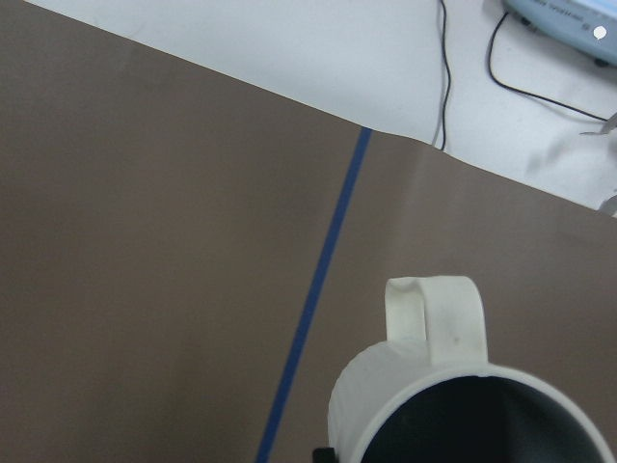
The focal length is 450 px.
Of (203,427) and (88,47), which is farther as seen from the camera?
(88,47)

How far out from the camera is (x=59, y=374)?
0.367m

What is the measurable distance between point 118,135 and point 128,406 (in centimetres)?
23.4

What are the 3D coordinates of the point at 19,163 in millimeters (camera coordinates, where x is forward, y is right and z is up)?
(393, -254, 62)

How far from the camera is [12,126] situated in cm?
39.8

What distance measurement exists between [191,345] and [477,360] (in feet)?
0.917

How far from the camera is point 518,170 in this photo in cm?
54.0

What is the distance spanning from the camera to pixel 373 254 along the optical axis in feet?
1.328

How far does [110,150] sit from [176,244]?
0.105 meters

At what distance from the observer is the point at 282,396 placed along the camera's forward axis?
1.242 ft

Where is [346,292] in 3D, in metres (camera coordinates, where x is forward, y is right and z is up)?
(0.397, 0.033, -0.052)

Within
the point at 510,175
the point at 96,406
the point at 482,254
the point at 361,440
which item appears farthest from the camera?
the point at 510,175

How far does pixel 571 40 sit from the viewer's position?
54.5cm

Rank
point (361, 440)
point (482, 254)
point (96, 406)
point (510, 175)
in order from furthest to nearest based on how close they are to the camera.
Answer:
point (510, 175) → point (482, 254) → point (96, 406) → point (361, 440)

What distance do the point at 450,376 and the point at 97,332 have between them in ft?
1.044

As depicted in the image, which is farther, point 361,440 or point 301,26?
point 301,26

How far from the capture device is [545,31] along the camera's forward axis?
54.8 cm

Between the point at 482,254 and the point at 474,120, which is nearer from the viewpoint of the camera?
the point at 482,254

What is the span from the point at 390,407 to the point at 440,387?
0.044 metres

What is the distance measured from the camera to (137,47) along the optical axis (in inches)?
16.56

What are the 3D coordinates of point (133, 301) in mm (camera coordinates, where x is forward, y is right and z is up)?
(381, -149, -57)

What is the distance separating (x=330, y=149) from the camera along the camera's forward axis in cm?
41.8

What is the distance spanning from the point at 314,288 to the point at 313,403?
0.316 feet
